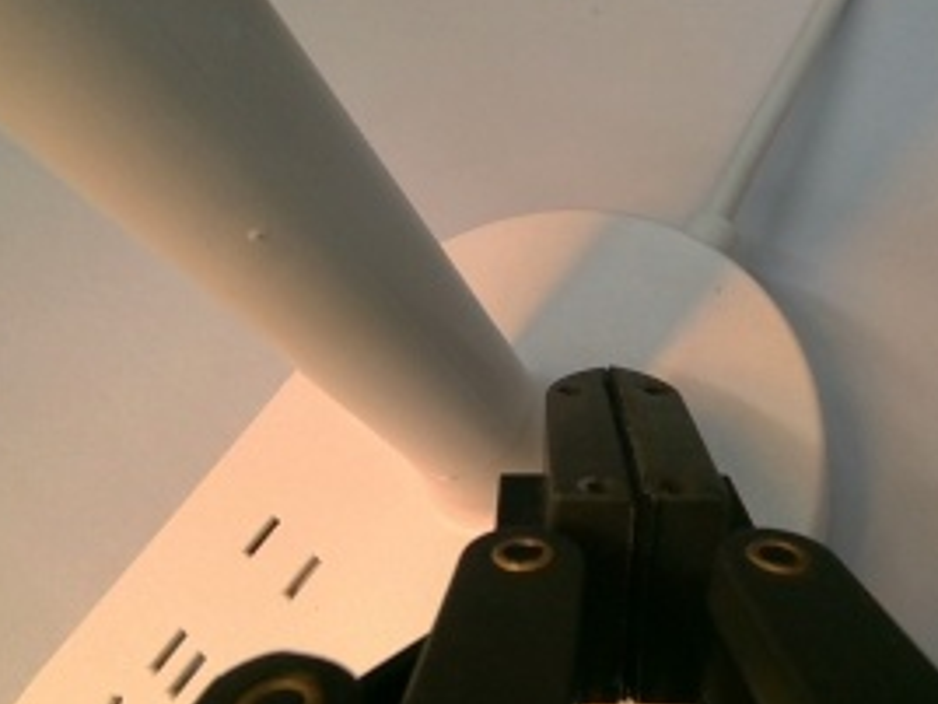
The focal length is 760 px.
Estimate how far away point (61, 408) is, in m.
0.221
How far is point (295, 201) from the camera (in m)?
0.067
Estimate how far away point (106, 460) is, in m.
0.204
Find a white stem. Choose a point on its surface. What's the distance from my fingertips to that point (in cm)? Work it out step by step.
Where the fingertips would meet: pixel (587, 418), depth ≈ 11.2 cm
White stem: pixel (124, 54), depth ≈ 5.3 cm
Forward = object depth − fingertip depth = 5.3 − 11.2 = -5.9 cm
Right of the fingertips ≈ -3.7 cm
Down from the fingertips ≈ -2.9 cm
Distance = √(forward² + right² + down²) = √((-5.9)² + (-3.7)² + (-2.9)²) = 7.5 cm
